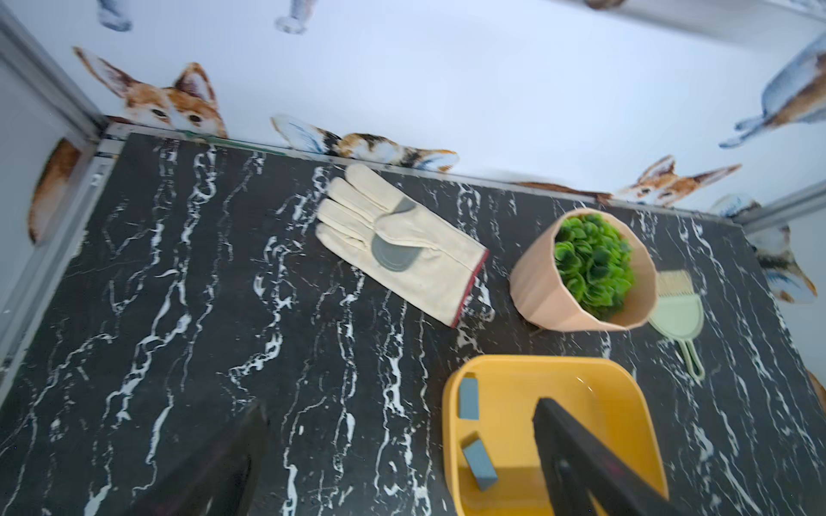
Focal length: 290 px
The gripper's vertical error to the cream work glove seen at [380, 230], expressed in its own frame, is 0.070 metres down.
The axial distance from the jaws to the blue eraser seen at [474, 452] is 0.138 metres.
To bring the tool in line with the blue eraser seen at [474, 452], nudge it right.
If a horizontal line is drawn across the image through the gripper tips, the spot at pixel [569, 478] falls below it.
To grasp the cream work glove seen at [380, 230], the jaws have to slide left.
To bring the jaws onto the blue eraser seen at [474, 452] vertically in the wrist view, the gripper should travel 0.257 metres down.
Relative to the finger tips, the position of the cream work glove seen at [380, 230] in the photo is higher.
